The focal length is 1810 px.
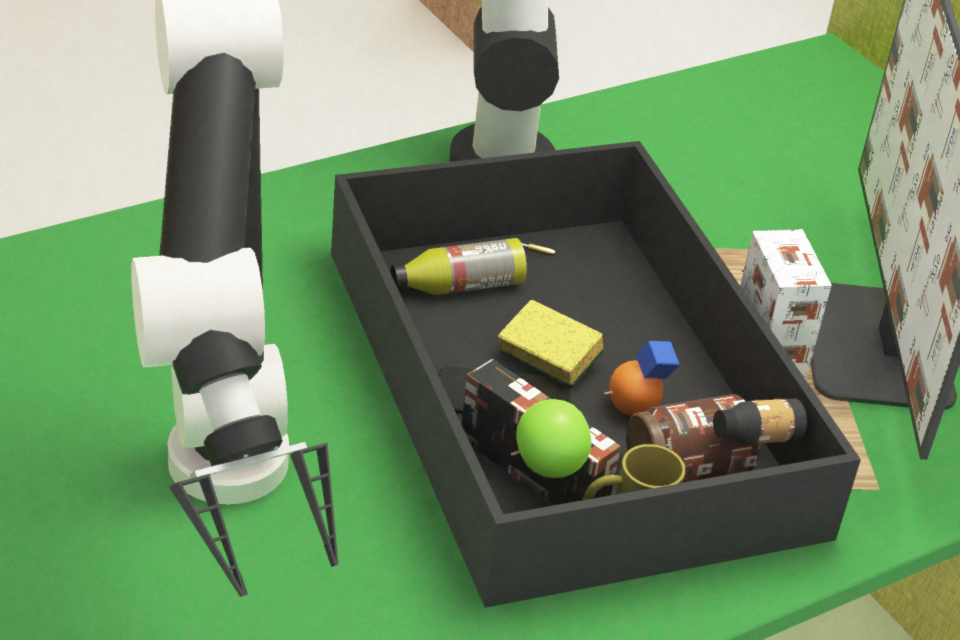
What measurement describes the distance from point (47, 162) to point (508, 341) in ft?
6.730

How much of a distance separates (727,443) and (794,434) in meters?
0.072

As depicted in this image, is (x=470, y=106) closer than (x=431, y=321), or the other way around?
(x=431, y=321)

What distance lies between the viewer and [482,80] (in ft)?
7.459

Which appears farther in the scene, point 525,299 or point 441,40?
point 441,40

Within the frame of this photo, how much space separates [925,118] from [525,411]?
0.583 m

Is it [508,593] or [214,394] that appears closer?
[214,394]

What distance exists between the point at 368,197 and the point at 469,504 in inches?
20.47

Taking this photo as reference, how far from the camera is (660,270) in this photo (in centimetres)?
226.1

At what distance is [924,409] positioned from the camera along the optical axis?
1.943 metres

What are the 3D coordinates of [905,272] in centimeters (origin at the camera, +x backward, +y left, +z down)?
(-207.9, -49.0, -5.5)

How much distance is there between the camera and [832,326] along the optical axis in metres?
2.213

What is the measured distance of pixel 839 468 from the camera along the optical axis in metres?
1.863

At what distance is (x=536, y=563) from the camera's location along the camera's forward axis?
180.1 centimetres

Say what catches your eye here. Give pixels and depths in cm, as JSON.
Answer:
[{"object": "bottle", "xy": [464, 268], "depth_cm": 217.2}, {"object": "sponge", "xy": [551, 343], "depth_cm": 208.2}]

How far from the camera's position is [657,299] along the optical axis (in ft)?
7.332

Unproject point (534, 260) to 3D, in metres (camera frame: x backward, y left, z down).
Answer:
(-2.274, -0.069, -0.075)

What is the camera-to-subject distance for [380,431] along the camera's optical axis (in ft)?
6.584
